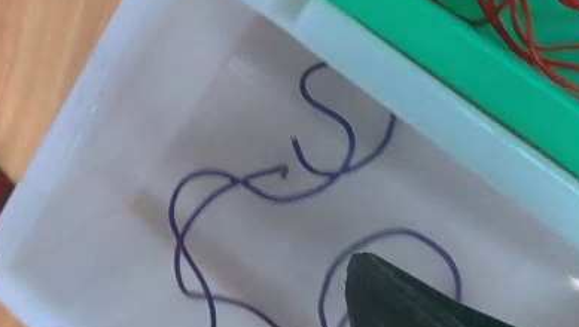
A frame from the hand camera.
The spot at 78,0 is less than 20 cm from camera, true? Yes or no? -> no
The spot at 106,211 is how far from the camera (cm)? No need to be exact. Digits only. -> 22
Estimate how far from the lens the spot at 75,122 is. Report lengths in cm. No need to be exact. Digits only. -> 16
Depth reading at the spot at 109,94 (cm)? No need to be exact. Digits only. -> 16
What's the depth of the spot at 453,237 in this frame (cm)? No need to be exact. Digits only. -> 22
What's the depth to the spot at 209,73 (cm)? No need to be exact. Digits only. -> 22
What's the distance to the spot at 401,174 from the camera position (cm)? No need to be exact. Digits only. -> 22
